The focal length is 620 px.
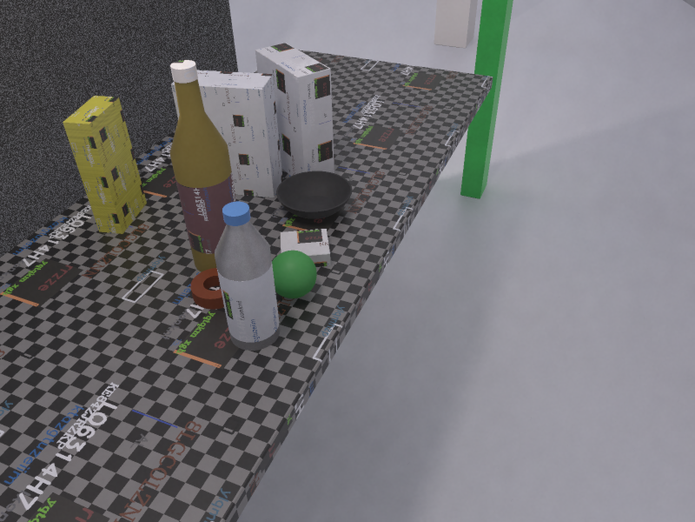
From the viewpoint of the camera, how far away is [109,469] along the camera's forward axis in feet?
2.155

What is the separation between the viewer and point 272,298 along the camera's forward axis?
2.490ft

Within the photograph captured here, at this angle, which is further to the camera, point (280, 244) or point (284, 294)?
point (280, 244)

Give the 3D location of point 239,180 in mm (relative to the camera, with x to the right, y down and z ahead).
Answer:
(-185, -138, 1054)

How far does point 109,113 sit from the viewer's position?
915mm

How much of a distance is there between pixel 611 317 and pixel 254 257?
1.399 m

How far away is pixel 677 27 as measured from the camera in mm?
3696

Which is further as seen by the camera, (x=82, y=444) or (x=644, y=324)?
(x=644, y=324)

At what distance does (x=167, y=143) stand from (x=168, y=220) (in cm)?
27.4

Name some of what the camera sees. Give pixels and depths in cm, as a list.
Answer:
- ball [294,274]: 81.9 cm
- bottle [200,168]: 79.4 cm

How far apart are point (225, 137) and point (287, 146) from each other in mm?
124

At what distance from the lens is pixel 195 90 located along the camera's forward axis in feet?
2.484

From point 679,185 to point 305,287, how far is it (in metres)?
2.018

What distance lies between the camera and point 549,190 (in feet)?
7.601

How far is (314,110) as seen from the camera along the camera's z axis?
1.007 m

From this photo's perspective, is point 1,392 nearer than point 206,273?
Yes

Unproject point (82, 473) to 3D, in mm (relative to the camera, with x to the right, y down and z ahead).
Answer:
(-282, 225, 654)

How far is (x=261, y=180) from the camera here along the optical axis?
1047mm
